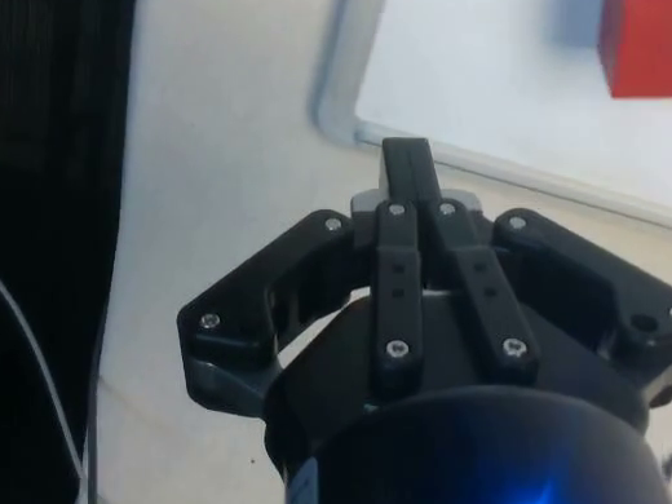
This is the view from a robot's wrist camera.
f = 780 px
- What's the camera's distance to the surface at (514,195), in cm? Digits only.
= 41.2
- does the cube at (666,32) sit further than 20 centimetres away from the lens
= Yes.
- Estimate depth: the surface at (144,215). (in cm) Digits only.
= 44.6
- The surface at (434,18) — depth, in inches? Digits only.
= 14.2
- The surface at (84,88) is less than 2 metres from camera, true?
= Yes.
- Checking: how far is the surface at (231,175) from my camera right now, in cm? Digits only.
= 42.3
